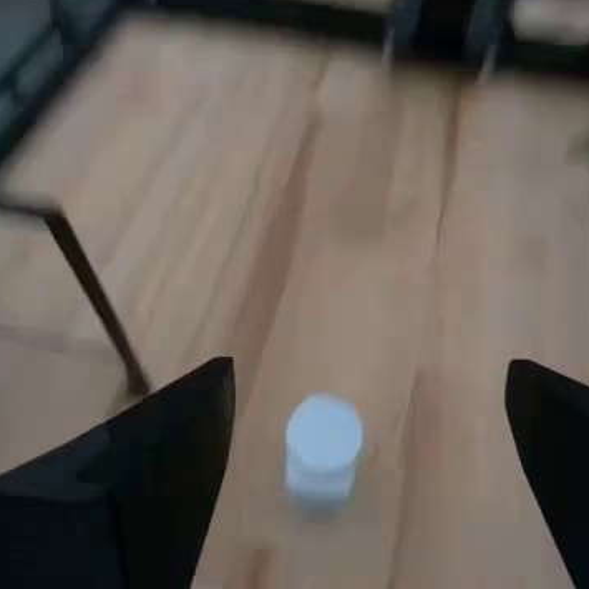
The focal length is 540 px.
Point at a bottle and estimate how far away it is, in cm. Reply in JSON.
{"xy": [324, 448], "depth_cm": 27.3}
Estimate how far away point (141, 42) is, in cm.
59.7
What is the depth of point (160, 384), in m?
0.38
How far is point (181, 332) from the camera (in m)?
0.40
